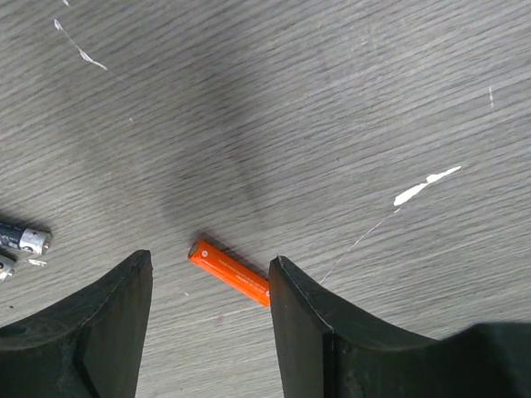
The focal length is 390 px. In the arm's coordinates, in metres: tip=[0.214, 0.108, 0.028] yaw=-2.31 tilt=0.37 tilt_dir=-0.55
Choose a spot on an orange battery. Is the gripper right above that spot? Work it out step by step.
Orange battery: at (208, 258)
Going straight down, the gripper lands at: (213, 235)
Offset right in the picture: about -0.002 m
Offset up in the picture: about -0.006 m
Picture right, in the arm's axes = (cos(yaw), sin(yaw)) = (cos(-2.31), sin(-2.31)) = (-0.674, -0.739)
Picture up, in the arm's axes = (-sin(yaw), cos(yaw)) = (0.739, -0.674)
Move = offset right * picture right + offset up * picture up = -0.002 * (-0.674, -0.739) + (-0.006) * (0.739, -0.674) = (-0.003, 0.006) m
New position = tip + move = (0.214, 0.108) + (-0.003, 0.006) = (0.211, 0.114) m
Length of the move = sqrt((-0.003)^2 + 0.006^2) = 0.007 m
Lined up (within 0.02 m)? 0.007 < 0.02, so yes
